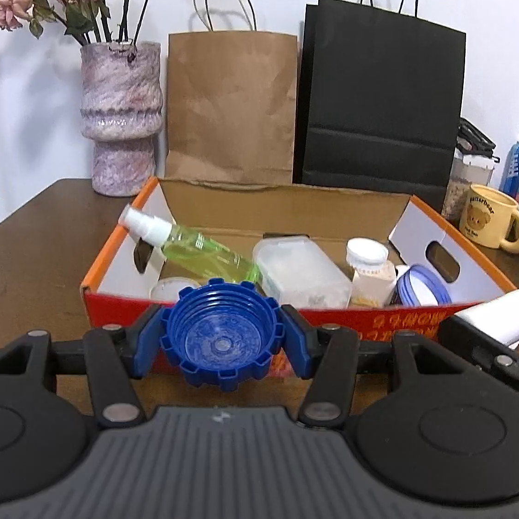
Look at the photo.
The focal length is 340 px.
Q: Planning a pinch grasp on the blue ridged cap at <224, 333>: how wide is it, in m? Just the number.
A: 0.048
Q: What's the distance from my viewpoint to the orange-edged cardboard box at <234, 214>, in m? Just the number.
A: 0.420
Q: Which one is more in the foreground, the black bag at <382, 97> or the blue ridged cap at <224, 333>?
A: blue ridged cap
